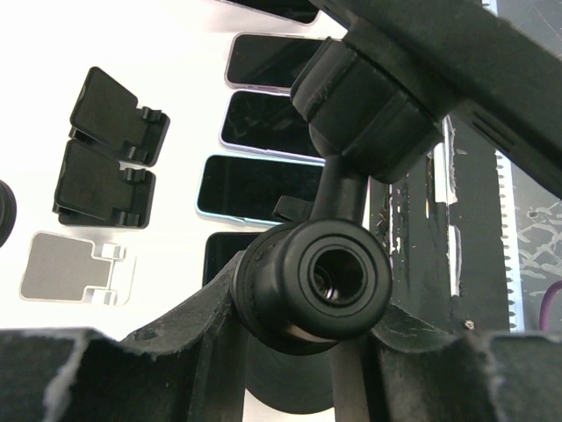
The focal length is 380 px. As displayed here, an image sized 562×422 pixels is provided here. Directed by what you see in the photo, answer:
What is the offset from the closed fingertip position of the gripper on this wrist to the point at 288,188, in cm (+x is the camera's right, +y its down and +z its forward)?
(0.5, -4.4, 27.0)

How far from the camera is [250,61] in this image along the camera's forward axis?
471 mm

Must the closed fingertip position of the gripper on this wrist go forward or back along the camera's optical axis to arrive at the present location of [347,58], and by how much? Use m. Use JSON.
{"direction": "back", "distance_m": 0.047}

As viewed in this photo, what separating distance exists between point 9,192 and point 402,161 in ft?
1.750

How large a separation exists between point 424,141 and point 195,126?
400 millimetres

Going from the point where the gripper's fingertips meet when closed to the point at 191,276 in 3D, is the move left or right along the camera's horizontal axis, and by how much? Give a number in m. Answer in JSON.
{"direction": "left", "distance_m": 0.102}

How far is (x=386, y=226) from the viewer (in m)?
0.403

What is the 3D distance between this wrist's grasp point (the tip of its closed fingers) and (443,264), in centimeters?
28.6

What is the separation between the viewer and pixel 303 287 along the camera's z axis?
0.075m

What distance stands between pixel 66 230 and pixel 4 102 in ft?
0.719

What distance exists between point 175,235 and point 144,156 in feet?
0.336

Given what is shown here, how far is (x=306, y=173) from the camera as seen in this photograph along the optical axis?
0.420 meters

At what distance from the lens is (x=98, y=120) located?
406 millimetres

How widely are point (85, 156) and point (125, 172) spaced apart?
0.065m

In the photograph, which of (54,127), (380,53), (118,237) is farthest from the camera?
(54,127)

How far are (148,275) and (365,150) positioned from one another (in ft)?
1.247

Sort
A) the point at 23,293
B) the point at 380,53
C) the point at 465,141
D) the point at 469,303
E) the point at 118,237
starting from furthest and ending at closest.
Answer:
the point at 118,237 → the point at 465,141 → the point at 469,303 → the point at 23,293 → the point at 380,53

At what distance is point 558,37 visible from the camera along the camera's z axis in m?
0.421

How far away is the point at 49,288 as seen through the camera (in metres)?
0.362

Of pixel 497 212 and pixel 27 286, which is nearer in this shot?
pixel 27 286

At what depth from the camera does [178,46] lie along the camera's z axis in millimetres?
503

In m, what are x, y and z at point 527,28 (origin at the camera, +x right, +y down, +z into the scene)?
(0.288, -0.213, 0.430)

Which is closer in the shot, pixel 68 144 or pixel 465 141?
pixel 68 144

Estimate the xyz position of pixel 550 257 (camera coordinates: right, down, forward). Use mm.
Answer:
(268, 46, 366)

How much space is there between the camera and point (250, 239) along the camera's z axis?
0.414 meters

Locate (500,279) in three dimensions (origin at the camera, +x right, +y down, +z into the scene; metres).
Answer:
(0.218, 0.068, 0.368)

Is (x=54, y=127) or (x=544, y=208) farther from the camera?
(x=54, y=127)
